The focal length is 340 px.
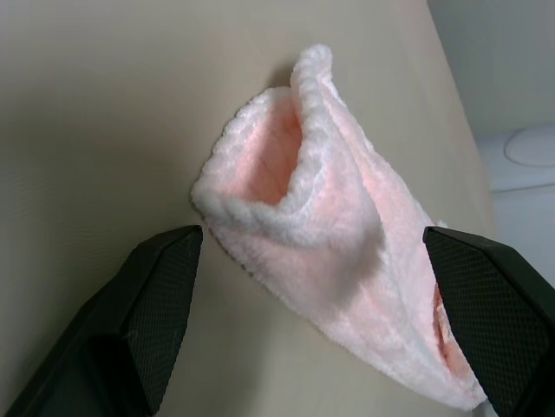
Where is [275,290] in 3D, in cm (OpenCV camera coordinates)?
(-0.1, 2.6, 10.9)

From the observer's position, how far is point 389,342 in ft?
0.443

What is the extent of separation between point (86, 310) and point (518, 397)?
82mm

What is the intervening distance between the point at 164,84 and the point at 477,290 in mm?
93

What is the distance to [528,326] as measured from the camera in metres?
0.061

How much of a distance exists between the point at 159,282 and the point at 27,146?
38 millimetres

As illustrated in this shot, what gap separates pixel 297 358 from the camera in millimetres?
121

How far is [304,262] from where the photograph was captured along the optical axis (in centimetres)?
10.3

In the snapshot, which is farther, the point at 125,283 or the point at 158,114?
the point at 158,114

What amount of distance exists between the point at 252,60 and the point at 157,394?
0.108 metres

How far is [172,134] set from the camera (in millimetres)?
92

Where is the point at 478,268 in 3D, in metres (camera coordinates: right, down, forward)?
(0.045, 0.013, 0.076)

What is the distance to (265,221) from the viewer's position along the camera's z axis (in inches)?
3.30

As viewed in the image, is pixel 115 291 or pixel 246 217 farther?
pixel 246 217

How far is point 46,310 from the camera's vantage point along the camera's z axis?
6.9 centimetres

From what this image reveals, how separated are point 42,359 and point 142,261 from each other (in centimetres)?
2.8

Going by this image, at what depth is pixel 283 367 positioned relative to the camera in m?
0.114

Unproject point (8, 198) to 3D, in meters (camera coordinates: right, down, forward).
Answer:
(-0.052, -0.002, 0.065)

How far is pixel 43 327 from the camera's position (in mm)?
68

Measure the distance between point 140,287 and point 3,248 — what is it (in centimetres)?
2.7

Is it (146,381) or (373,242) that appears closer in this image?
(146,381)
